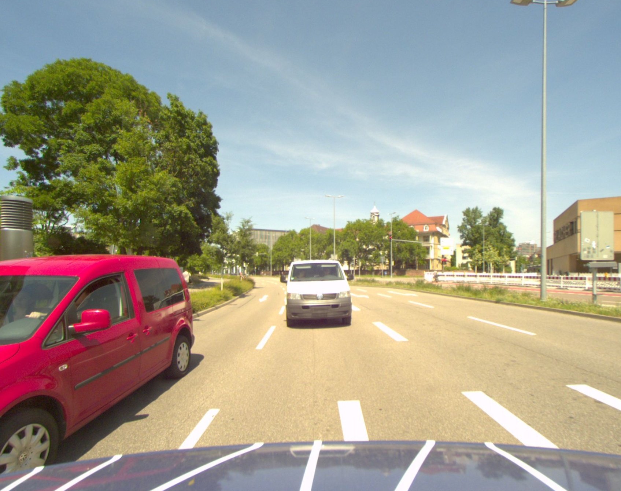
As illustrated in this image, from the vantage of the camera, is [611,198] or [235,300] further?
[611,198]

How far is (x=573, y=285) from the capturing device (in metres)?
29.5

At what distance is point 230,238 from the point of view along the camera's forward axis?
826 inches

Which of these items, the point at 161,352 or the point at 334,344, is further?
the point at 334,344

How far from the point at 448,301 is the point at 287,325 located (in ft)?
34.7

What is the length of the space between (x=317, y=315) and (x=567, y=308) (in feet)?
26.9

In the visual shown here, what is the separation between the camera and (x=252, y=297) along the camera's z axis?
74.7 ft

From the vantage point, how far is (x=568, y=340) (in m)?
7.14

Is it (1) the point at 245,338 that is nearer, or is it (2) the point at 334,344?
(2) the point at 334,344

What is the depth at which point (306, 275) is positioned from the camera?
1090 cm

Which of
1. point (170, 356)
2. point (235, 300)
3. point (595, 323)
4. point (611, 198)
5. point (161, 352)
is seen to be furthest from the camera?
point (611, 198)

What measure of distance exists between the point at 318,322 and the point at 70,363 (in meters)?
8.45

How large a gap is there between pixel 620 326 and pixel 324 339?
760 cm

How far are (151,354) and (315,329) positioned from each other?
603cm

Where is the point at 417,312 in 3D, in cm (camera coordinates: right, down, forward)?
(406, 258, 1235)

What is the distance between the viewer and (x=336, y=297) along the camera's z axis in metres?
9.42

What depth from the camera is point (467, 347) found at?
21.8 ft

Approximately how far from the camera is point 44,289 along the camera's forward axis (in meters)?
3.15

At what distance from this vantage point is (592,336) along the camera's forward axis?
7.39m

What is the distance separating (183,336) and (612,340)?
344 inches

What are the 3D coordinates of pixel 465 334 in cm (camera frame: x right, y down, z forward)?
(390, 224, 813)

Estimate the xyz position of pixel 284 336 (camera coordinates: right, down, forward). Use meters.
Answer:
(-0.70, 2.40, 8.61)

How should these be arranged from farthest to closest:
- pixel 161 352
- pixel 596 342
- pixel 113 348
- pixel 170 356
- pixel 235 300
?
pixel 235 300 → pixel 596 342 → pixel 170 356 → pixel 161 352 → pixel 113 348
